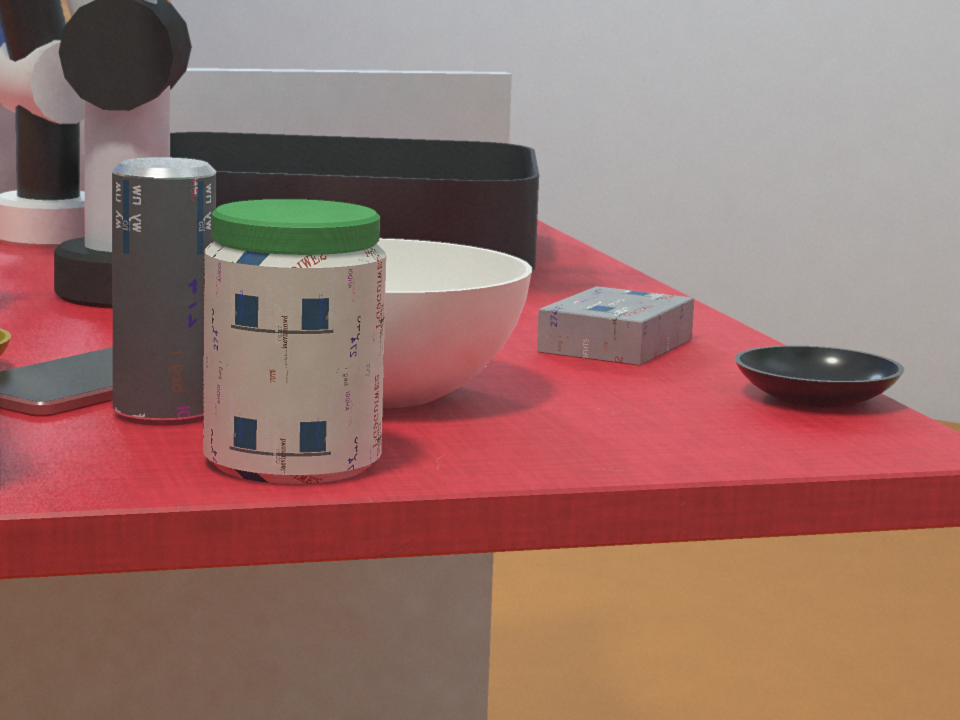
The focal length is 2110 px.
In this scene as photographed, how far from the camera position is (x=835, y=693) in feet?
8.257

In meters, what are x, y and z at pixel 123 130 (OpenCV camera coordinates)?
(-0.234, -0.150, 1.380)

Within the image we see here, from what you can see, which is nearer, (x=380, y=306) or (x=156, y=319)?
(x=380, y=306)

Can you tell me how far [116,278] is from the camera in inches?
42.66

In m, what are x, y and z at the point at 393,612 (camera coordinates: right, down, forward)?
(-0.083, 0.243, 2.026)

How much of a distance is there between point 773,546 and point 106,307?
185.5 centimetres

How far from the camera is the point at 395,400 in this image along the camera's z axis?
3.719 feet

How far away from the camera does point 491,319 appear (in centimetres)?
111.9

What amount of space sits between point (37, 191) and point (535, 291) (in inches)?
15.84

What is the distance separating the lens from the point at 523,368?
125.6 centimetres

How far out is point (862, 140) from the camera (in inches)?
152.50

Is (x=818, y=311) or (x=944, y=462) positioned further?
(x=818, y=311)

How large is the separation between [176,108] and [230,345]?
0.920m

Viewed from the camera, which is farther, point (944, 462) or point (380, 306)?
point (944, 462)

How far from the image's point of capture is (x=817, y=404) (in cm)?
117.7

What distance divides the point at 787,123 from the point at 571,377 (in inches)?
109.80

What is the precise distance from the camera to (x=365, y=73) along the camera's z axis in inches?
74.97
